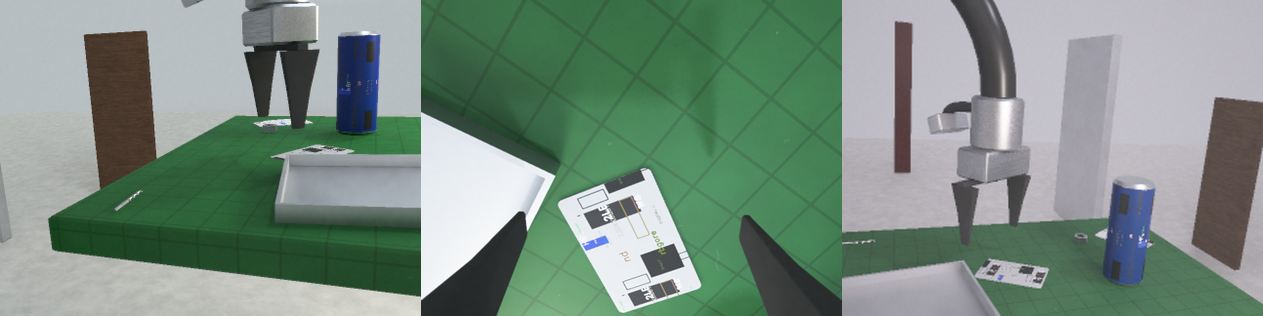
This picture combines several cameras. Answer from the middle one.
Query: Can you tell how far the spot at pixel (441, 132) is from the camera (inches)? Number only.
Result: 6.7
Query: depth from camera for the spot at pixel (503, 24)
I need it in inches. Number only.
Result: 6.1
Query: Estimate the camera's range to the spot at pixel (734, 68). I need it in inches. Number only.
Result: 6.3
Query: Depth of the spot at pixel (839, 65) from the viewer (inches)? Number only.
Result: 6.3
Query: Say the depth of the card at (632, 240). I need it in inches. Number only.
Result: 7.7
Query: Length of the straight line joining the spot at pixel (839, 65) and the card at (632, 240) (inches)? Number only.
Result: 5.4
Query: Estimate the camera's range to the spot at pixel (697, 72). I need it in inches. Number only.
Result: 6.3
